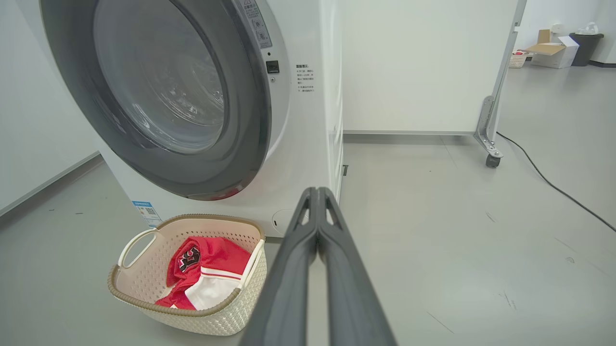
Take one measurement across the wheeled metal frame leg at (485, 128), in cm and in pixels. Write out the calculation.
Actual size ~ 25.9 cm
Edge pixels: (482, 105), (491, 167)
Apparent size = sqrt((491 - 482)**2 + (167 - 105)**2) = 63 px
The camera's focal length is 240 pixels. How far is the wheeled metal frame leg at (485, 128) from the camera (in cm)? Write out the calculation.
Depth = focal length * actual size / apparent size = 240 * 25.9 / 63 = 98.7 cm
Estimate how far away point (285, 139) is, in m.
0.485
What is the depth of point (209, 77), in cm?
45.4
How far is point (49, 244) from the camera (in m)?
0.781
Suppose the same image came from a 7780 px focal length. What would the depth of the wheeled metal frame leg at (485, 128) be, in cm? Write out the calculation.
Depth = focal length * actual size / apparent size = 7780 * 25.9 / 63 = 3198.4 cm
